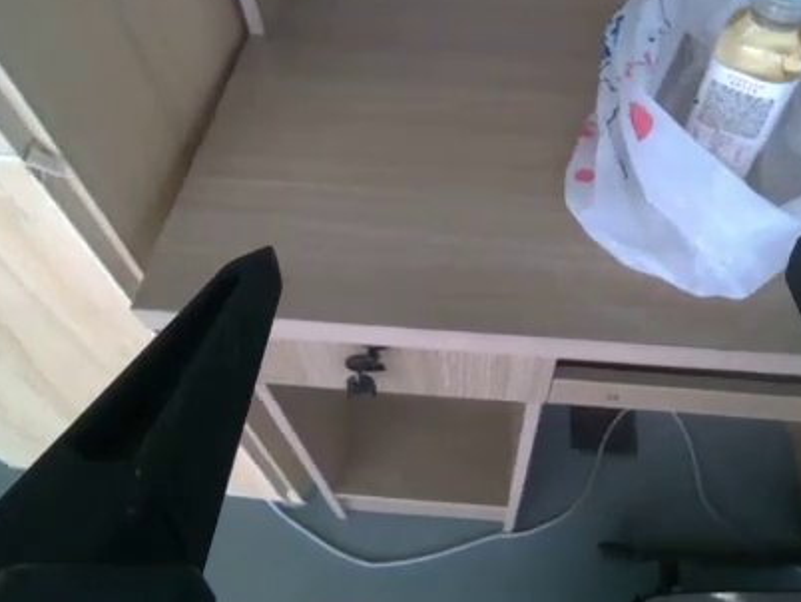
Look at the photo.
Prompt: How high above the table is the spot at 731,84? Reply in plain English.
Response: Relative to the table, the height of the spot at 731,84 is 4.2 inches.

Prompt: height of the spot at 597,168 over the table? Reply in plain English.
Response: The spot at 597,168 is 1.8 inches above the table.

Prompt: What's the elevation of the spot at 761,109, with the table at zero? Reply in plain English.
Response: Relative to the table, the height of the spot at 761,109 is 3.7 inches.

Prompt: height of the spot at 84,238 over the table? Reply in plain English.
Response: The spot at 84,238 is 0.9 inches above the table.

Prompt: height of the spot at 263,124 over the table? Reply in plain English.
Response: The spot at 263,124 is 0.0 inches above the table.

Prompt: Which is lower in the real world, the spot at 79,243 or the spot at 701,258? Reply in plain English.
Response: Of the spot at 79,243 and the spot at 701,258, the spot at 79,243 is lower.

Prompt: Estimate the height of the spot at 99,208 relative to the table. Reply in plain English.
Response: Relative to the table, the height of the spot at 99,208 is 1.5 inches.

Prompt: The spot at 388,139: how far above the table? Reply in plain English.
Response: The spot at 388,139 is 0.0 inches above the table.

